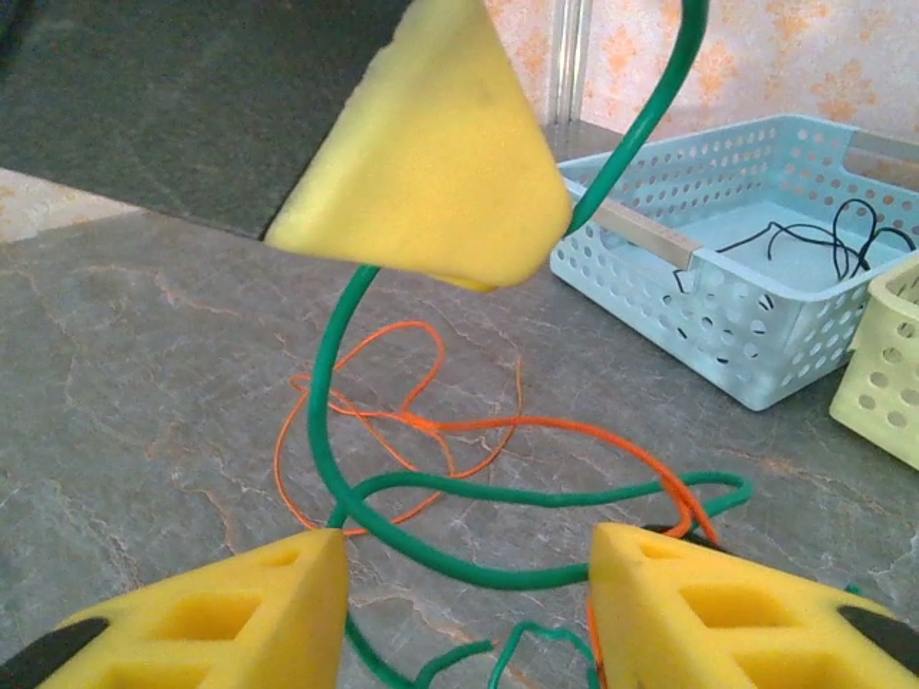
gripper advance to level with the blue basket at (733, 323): 20.4 centimetres
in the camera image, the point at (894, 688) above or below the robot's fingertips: below
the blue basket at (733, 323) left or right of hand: right
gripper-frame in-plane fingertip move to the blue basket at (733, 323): 14.3 centimetres right and 5.1 centimetres down
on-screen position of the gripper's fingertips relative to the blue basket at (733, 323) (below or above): below
